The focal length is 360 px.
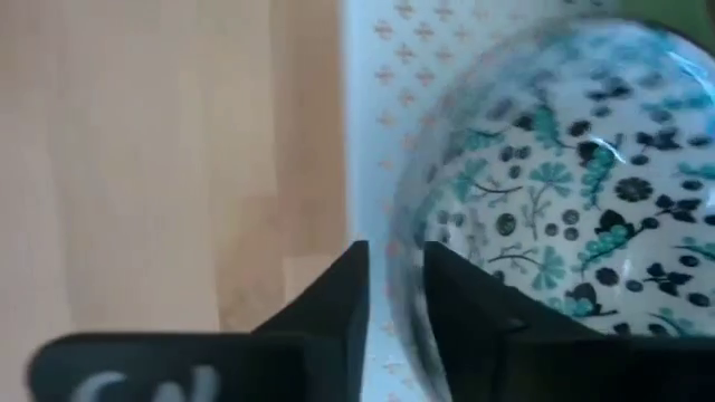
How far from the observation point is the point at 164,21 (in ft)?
0.828

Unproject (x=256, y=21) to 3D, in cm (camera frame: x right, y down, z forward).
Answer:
(-7.4, -13.4, 26.9)

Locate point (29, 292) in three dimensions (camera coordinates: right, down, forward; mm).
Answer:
(-214, 59, 235)

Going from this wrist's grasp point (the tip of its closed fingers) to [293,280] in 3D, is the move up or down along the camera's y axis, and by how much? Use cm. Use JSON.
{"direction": "down", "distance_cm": 4.3}

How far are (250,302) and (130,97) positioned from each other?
0.168 meters

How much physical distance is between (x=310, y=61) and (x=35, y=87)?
0.182 metres

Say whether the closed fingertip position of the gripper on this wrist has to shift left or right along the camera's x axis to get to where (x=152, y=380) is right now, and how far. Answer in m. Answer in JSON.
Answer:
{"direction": "left", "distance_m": 0.031}

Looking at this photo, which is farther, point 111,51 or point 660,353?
point 111,51

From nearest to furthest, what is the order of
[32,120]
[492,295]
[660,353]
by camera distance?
[660,353], [492,295], [32,120]

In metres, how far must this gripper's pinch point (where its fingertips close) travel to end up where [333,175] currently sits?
0.187

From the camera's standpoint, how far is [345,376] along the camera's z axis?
0.221ft

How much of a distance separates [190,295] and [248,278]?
0.137ft

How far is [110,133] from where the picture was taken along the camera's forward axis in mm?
245

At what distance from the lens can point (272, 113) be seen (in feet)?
0.901

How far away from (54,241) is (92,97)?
0.325 feet

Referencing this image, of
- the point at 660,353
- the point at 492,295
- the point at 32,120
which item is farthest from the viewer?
the point at 32,120

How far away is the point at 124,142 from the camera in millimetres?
248

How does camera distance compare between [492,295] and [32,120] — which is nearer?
[492,295]

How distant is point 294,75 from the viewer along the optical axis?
0.278 meters

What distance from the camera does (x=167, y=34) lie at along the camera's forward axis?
25.3 cm

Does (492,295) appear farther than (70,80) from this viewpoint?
No

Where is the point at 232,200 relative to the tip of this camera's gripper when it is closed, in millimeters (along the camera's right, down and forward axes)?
(-102, -20, 160)

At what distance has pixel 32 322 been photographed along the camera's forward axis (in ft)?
0.775

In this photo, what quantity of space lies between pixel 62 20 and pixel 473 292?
30.4 cm

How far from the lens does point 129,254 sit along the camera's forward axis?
0.822ft

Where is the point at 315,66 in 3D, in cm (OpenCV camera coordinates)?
(-3.2, -10.6, 28.3)
